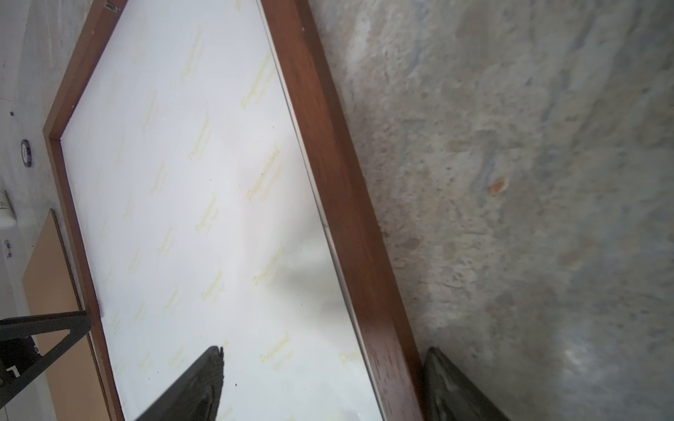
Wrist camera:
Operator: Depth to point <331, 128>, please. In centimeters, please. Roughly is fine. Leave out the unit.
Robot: 10
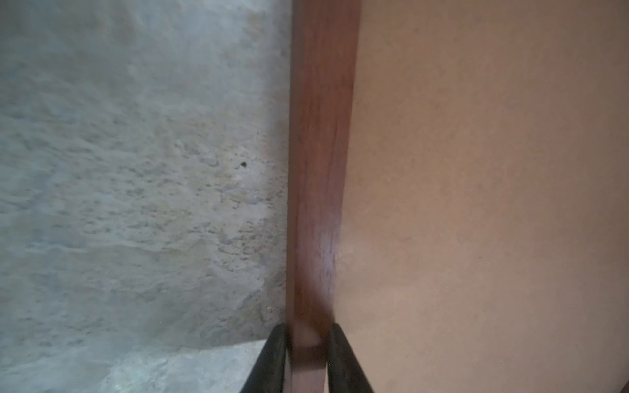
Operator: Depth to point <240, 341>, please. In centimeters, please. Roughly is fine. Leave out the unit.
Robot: 9
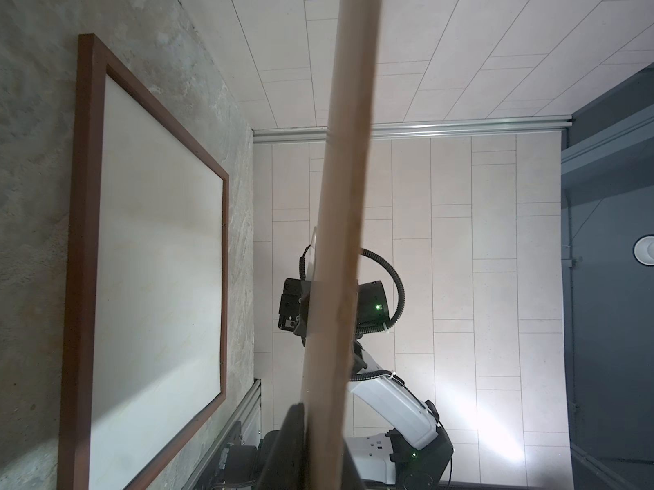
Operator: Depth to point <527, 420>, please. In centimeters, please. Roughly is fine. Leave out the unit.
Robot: 83
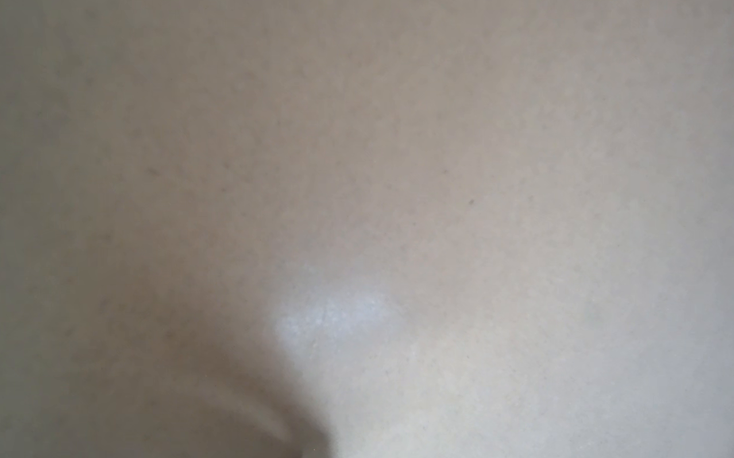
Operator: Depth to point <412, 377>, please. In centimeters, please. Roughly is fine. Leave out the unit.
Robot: 10
